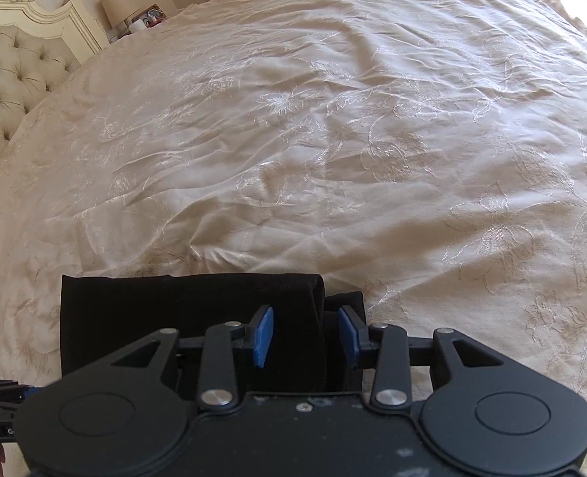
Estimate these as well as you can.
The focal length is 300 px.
1. Which is nearest the camera out of the spot at pixel x=319, y=421 and the spot at pixel x=348, y=10?
The spot at pixel x=319, y=421 is nearer.
2. Which is nearest the camera out of the spot at pixel x=81, y=241 and the spot at pixel x=117, y=141?
The spot at pixel x=81, y=241 is nearer.
3. Which is nearest the camera out of the spot at pixel x=444, y=179 and the spot at pixel x=282, y=127?
The spot at pixel x=444, y=179 is nearer.
4. In this picture, how far from the camera is the spot at pixel x=452, y=246 (cm)?
Approximately 16.9 cm.
5. How far apart, point to point, are the spot at pixel x=452, y=246 and the spot at pixel x=348, y=10 (cm)?
I get 51.0 cm.
6. Distance from the spot at pixel x=444, y=179 to the spot at pixel x=117, y=141 (cm)?
48.7 cm
7. Next, the distance between the spot at pixel x=319, y=421 and the spot at pixel x=81, y=241. In cm, please.
They're about 37.8 cm apart.
